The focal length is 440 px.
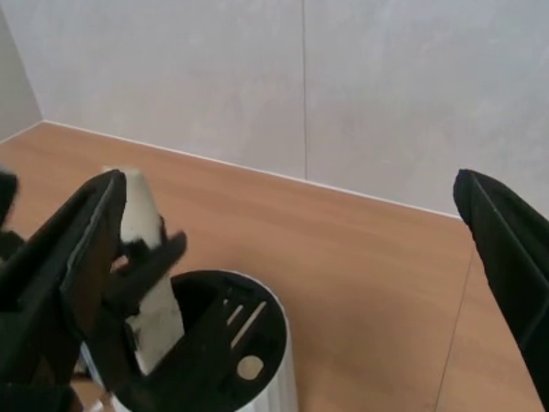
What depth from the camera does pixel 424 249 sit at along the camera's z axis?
705mm

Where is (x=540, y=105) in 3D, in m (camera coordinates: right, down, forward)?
(0.365, -0.138, 0.611)

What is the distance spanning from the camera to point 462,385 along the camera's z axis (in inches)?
20.48

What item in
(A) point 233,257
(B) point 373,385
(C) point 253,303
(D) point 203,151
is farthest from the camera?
(D) point 203,151

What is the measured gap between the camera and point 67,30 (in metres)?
0.939

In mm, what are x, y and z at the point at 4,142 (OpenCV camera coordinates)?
(-678, -161, 1076)

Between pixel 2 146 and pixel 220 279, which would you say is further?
pixel 2 146

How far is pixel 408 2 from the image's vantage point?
2.000 feet

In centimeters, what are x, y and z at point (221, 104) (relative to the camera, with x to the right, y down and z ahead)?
(-10.6, -20.1, 86.1)

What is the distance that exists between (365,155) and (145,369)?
565mm

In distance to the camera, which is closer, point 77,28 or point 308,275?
point 308,275

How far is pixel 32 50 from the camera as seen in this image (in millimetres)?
1029

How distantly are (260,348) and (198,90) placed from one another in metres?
0.644

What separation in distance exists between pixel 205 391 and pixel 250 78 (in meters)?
0.605

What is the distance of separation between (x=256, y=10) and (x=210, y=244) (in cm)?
39.4

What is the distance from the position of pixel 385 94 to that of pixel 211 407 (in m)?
0.552

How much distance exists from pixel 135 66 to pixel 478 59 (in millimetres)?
653

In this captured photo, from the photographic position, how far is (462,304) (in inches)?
24.22

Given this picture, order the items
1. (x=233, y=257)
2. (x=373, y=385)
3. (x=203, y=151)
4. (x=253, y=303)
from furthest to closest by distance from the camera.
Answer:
(x=203, y=151)
(x=233, y=257)
(x=373, y=385)
(x=253, y=303)

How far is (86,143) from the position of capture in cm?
105.3

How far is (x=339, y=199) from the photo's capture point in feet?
2.694

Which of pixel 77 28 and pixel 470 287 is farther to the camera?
pixel 77 28

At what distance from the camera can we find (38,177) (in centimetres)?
93.9
